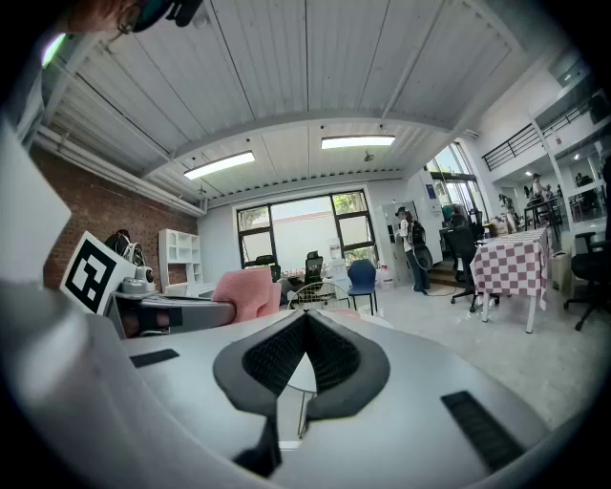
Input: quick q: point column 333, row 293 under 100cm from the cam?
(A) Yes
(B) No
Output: B
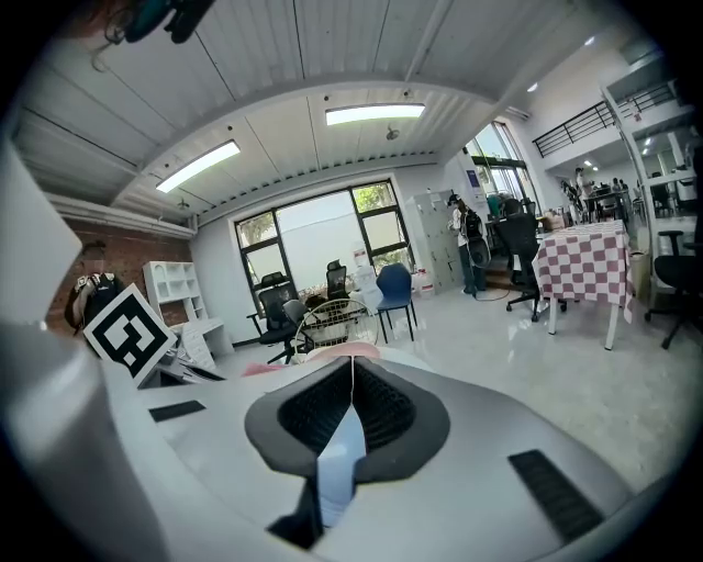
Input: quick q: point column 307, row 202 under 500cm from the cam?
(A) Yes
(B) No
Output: A
